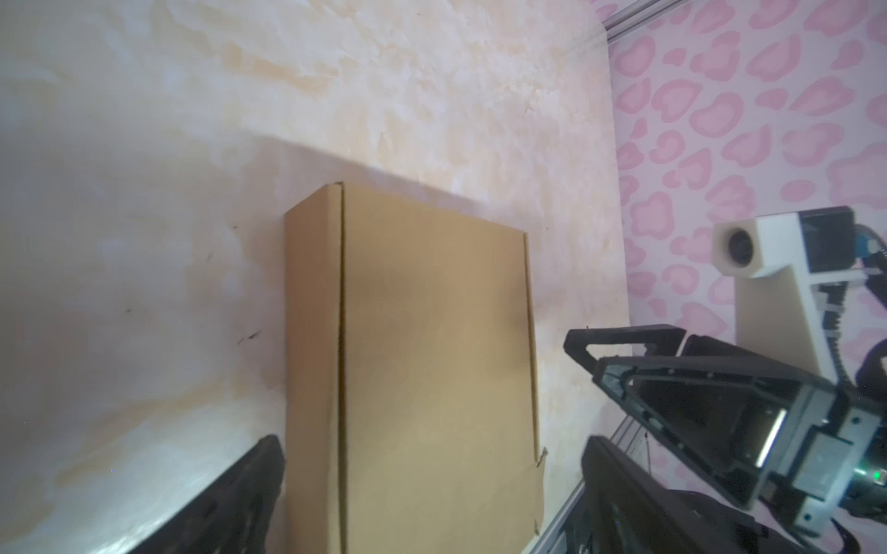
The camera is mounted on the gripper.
**Side offset from my fingertips to the box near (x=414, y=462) in inches?**
left 0.3

**What distance separates the box from the camera in inches? Digits only.**
5.4

